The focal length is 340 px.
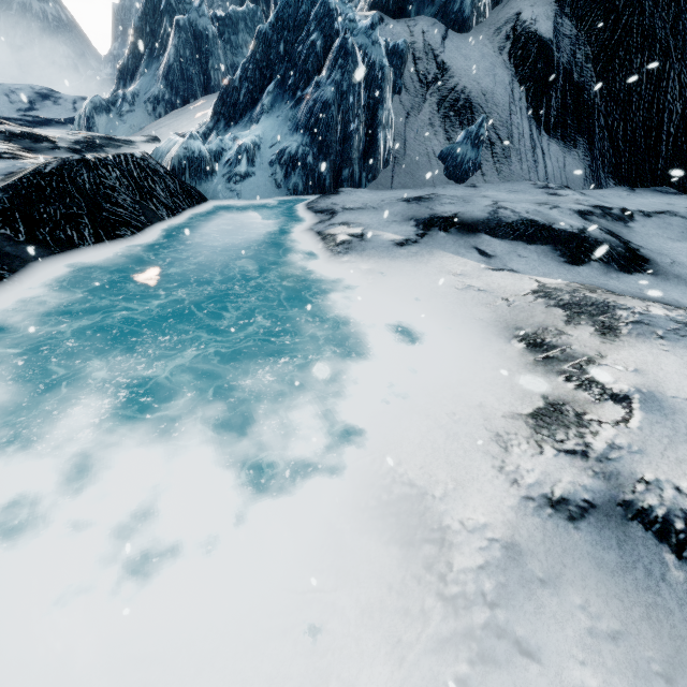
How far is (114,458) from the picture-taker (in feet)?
9.91

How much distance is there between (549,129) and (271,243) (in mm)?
13220

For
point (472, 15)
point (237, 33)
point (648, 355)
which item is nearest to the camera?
point (648, 355)

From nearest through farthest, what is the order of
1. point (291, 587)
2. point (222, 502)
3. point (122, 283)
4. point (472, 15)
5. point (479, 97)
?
point (291, 587) < point (222, 502) < point (122, 283) < point (479, 97) < point (472, 15)

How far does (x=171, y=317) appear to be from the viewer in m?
5.06

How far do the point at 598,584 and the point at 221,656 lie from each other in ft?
7.55

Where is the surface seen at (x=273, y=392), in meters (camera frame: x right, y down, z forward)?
(-0.78, 0.54, 3.81)

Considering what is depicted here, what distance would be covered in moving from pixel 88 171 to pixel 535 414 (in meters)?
9.28

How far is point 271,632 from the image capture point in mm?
2027

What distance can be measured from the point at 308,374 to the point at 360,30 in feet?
49.3

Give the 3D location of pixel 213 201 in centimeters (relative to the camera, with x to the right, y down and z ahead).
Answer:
(-376, -411, 991)

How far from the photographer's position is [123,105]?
19.1 meters

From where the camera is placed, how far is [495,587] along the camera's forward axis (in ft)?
6.95

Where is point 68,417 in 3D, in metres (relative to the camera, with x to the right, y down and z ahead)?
(-2.71, 0.72, 3.38)

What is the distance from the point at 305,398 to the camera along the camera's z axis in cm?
370

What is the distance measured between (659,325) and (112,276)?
813cm

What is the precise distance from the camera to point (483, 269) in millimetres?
6340

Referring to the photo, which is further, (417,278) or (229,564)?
(417,278)

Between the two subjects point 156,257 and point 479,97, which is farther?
point 479,97

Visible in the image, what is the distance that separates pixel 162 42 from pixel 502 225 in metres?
24.6

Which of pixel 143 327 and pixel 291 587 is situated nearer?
pixel 291 587

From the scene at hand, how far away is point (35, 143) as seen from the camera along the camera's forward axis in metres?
12.4

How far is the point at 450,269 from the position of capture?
638 cm
